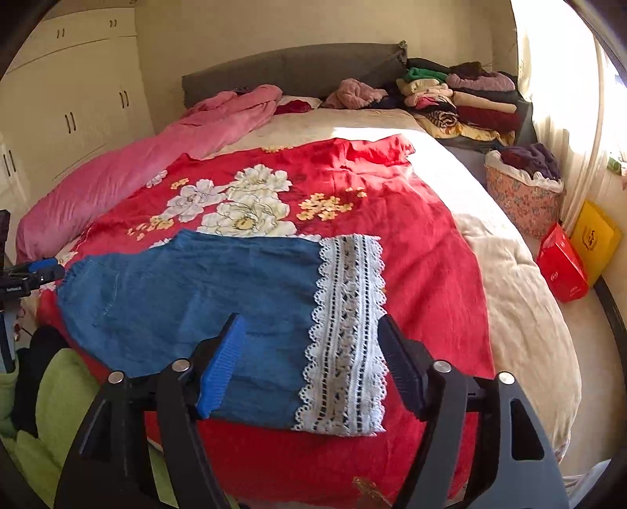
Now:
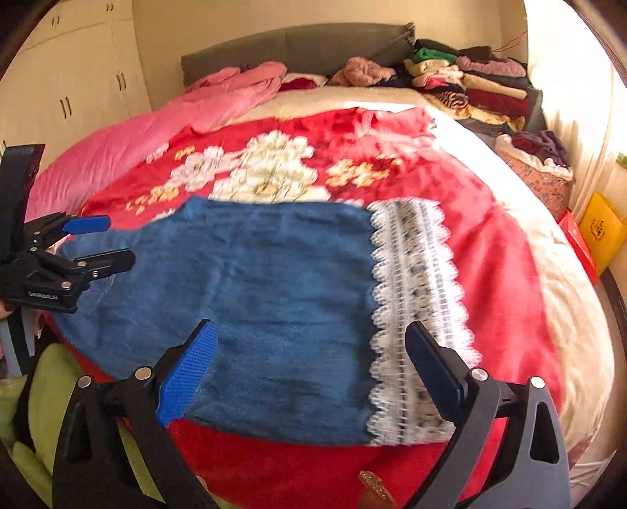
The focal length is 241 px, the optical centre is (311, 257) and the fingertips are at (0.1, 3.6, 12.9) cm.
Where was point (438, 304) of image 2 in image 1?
[362, 325]
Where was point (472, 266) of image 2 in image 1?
[406, 292]
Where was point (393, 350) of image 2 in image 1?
[321, 359]
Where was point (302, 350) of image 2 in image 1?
[253, 355]
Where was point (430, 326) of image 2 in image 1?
[350, 342]
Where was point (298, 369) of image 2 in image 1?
[248, 368]
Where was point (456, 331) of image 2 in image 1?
[373, 348]
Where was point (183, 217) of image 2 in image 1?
[175, 247]
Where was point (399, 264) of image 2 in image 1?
[336, 291]
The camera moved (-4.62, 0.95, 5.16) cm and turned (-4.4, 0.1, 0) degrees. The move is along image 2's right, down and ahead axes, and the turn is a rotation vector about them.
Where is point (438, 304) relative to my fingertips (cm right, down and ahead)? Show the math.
Same point in image 1: (362, 325)
Lens distortion: too large to triangulate
Depth ≈ 14.8 cm
Right of the camera ≈ 8.8 cm
Down from the camera ≈ 3.3 cm
Offset = (right, down, depth) - fingertips = (8.8, 3.3, 14.8) - (0.1, 3.6, 12.9) = (8.7, -0.3, 1.9) cm
Between the fingers? no
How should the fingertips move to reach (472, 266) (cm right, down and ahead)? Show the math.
Same point in image 1: (406, 292)
Lens distortion: too large to triangulate
Depth ≈ 18.0 cm
Right of the camera ≈ 14.3 cm
Down from the camera ≈ 0.8 cm
Offset = (right, down, depth) - fingertips = (14.3, 0.8, 18.0) - (0.1, 3.6, 12.9) = (14.2, -2.8, 5.1) cm
Between the fingers? no
